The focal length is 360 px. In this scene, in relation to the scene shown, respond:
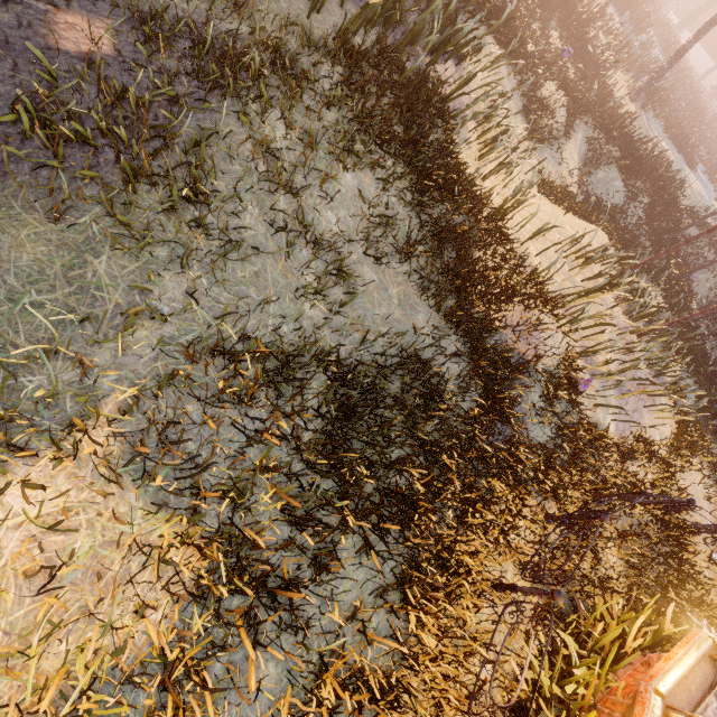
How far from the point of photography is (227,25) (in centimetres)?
494

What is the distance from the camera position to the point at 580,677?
5137mm

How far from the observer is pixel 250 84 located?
4551 mm

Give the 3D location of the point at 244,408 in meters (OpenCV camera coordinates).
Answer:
(-1.15, 0.50, 3.63)

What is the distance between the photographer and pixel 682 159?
32000mm

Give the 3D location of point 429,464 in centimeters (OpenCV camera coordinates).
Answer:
(110, 164, 554)

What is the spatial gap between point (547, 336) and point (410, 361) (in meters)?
4.18

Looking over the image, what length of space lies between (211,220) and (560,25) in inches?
951

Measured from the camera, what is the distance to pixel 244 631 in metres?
2.75

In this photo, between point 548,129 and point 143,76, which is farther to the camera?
point 548,129

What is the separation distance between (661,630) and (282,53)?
1134cm

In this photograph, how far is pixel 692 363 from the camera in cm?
1443

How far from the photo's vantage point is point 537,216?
35.7ft

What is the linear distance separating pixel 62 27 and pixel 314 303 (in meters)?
3.73

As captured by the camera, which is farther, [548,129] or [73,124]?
[548,129]

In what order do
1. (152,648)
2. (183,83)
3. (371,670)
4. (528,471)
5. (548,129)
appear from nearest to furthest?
(152,648) < (371,670) < (183,83) < (528,471) < (548,129)

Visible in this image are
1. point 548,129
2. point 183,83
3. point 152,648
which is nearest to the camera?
point 152,648

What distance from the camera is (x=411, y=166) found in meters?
6.79

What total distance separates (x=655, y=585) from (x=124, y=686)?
10.2 m

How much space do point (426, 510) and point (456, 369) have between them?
2.40 metres

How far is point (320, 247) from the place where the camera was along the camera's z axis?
15.8 ft

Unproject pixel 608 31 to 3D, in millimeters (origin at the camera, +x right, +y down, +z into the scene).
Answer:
(15835, -20653, 22672)

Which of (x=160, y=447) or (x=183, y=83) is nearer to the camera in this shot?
(x=160, y=447)
